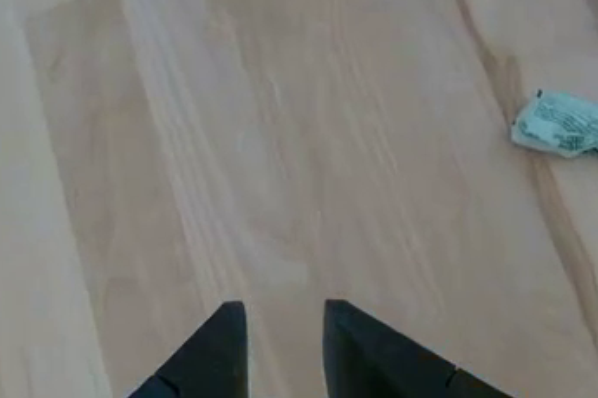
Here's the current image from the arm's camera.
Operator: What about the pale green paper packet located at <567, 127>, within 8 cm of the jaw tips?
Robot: Nope.
